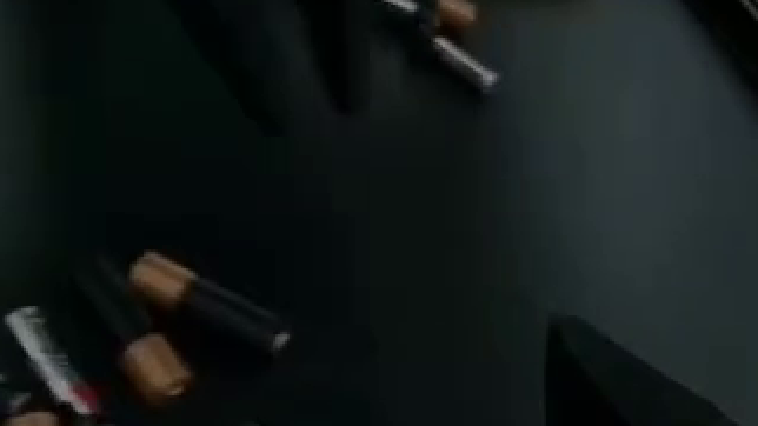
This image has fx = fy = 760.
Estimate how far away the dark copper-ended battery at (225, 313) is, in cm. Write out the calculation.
True size ≈ 5.2 cm
Edge pixels: (131, 267), (285, 343)
Size in the image = √((285 − 131)² + (343 − 267)²) = 172 px
Depth = focal length × true size ÷ size in the image = 760 × 5.2 ÷ 172 = 23.0 cm
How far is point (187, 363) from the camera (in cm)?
22.4
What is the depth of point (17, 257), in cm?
23.0
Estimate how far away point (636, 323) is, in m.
0.283
